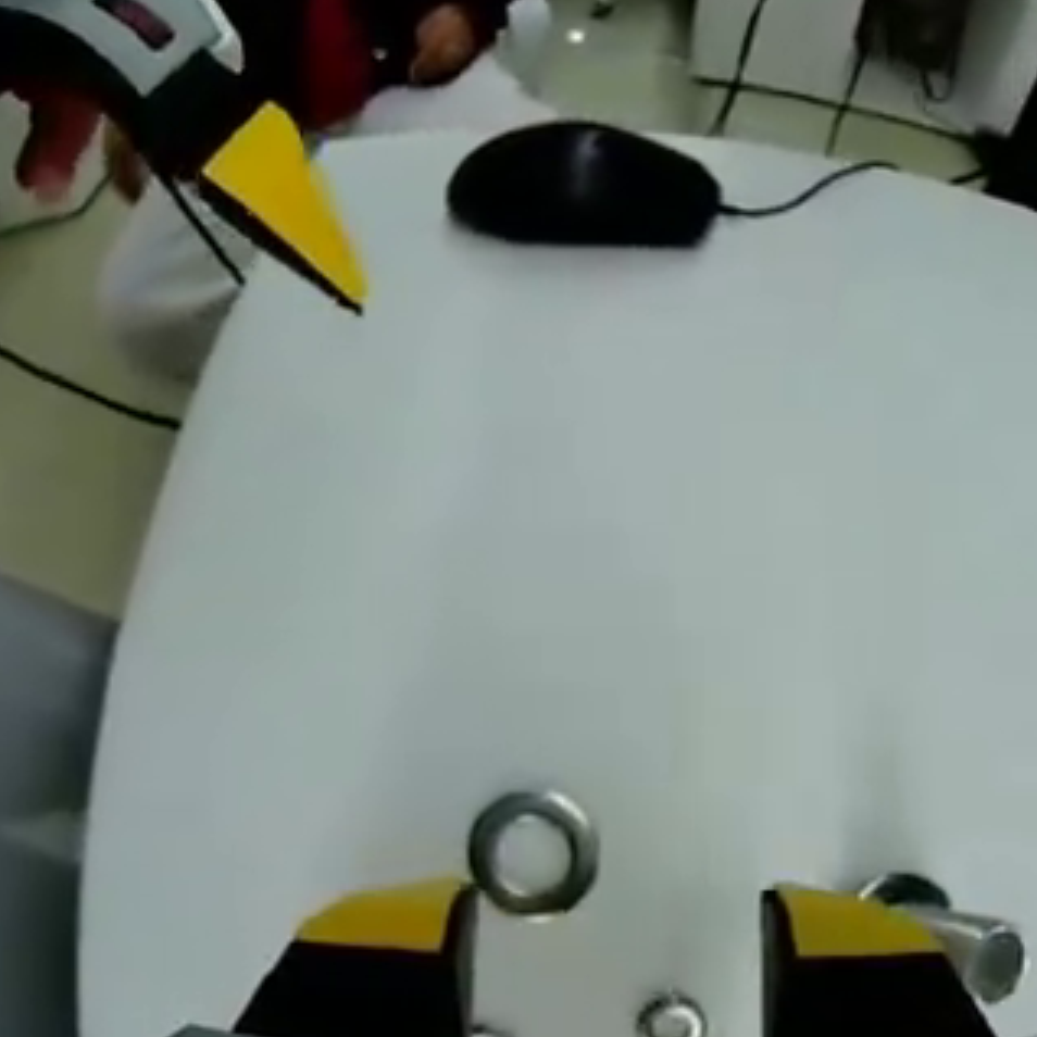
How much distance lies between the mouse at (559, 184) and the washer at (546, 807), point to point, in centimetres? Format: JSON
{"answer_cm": 22.0}
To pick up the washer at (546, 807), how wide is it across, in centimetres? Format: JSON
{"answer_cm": 3.5}
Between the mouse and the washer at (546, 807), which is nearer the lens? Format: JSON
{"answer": "washer"}
